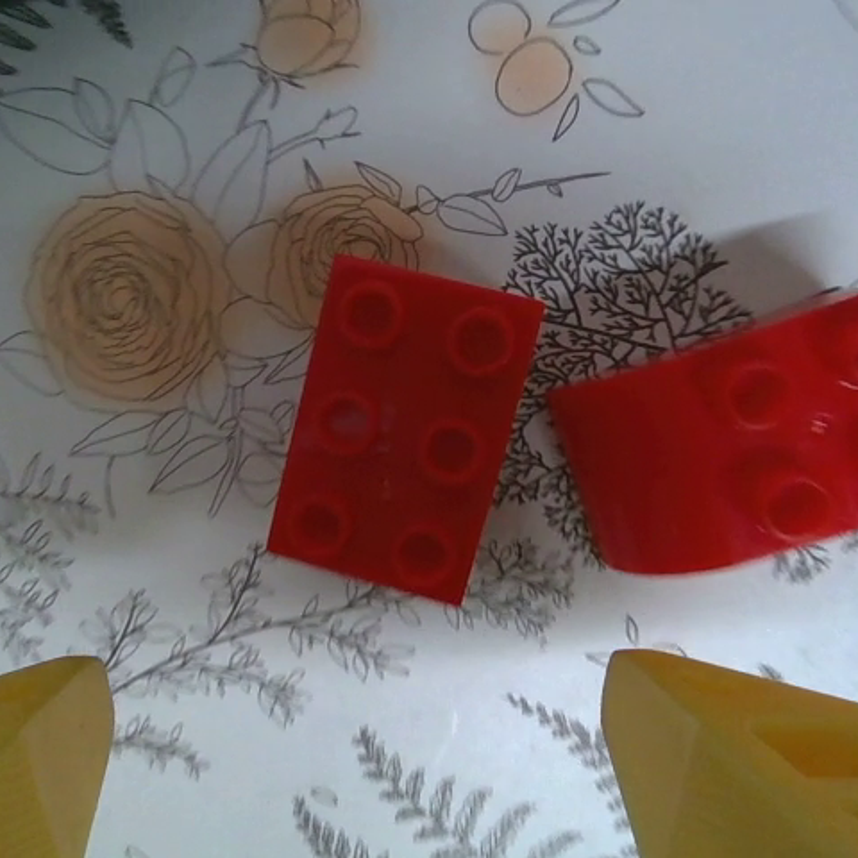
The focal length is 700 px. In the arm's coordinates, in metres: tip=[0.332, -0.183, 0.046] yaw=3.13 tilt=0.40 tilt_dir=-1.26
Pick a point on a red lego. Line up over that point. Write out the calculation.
Red lego: pixel (419, 361)
Going straight down, the gripper lands at: (381, 605)
Gap right in the image ≈ 0.009 m
Gap up in the image ≈ 0.043 m
Image right, in the arm's axes = (cos(yaw), sin(yaw)) = (cos(3.13), sin(3.13)) = (-1.000, 0.012)
Image up, in the arm's axes = (-sin(yaw), cos(yaw)) = (-0.012, -1.000)
Move = gap right × image right + gap up × image up = 0.009 × (-1.000, 0.012) + 0.043 × (-0.012, -1.000) = (-0.010, -0.043) m
New position = tip + move = (0.332, -0.183) + (-0.010, -0.043) = (0.322, -0.226) m
Length of the move = √((-0.010)² + (-0.043)²) = 0.044 m
Lined up before moving (within 0.02 m)? 0.044 ≥ 0.02, so no
